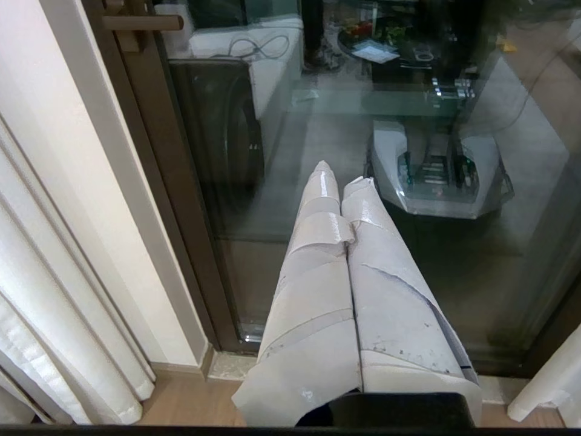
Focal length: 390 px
> What's the depth of the surface at (305, 93) in this frame?
1. 0.708 metres
2. 0.334 metres
3. 0.157 metres
1.
> How far is the surface at (117, 143) from where the picture was taken?
1. 0.403 metres
2. 0.730 metres
2.
> distance the surface at (117, 143) and the surface at (512, 277)
1. 0.971 metres
2. 1.465 metres
1.
> i need the depth for the surface at (304, 70)
1. 0.678 metres
2. 1.286 metres
1.
> depth from camera for the surface at (118, 265)
1. 1.456 metres
2. 0.908 metres
2.
> Give me the depth of the surface at (285, 96).
1. 0.716 metres
2. 0.446 metres
1.
> distance from the surface at (304, 70) to the surface at (178, 263)?
1. 2.110 metres
2. 0.607 metres
3. 0.326 metres
4. 1.132 metres
2.
> I'd like the distance from the camera to the surface at (512, 277).
1. 0.976 metres
2. 1.938 metres
1.
